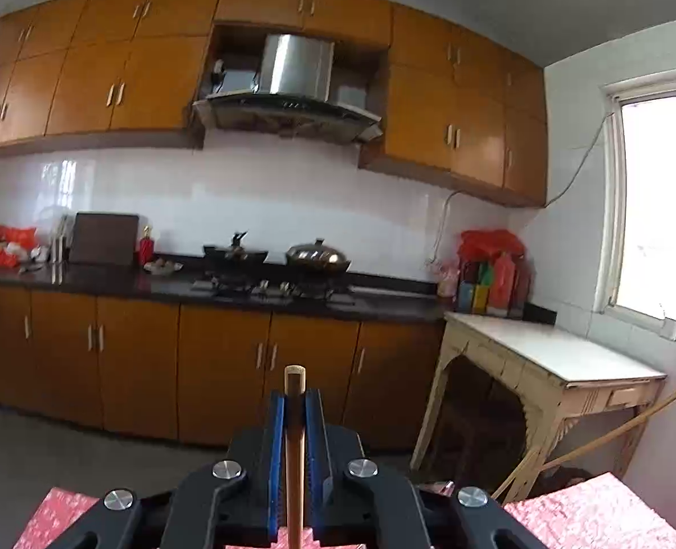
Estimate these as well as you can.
<question>What's the z-distance of pixel [332, 357] from the camera?
A. 2.72 meters
B. 1.47 meters
C. 5.01 meters</question>
<answer>B.</answer>
<question>Which of pixel [111, 370] and pixel [244, 123] is at the greater distance from the camera?
A. pixel [244, 123]
B. pixel [111, 370]</question>
<answer>A.</answer>
<question>Quick one: depth of pixel [438, 437]?
A. 1.41 meters
B. 6.36 meters
C. 3.00 meters</question>
<answer>A.</answer>
<question>How far does pixel [208, 405] sit from pixel [438, 437]?
A. 1.04 meters
B. 0.64 meters</question>
<answer>A.</answer>
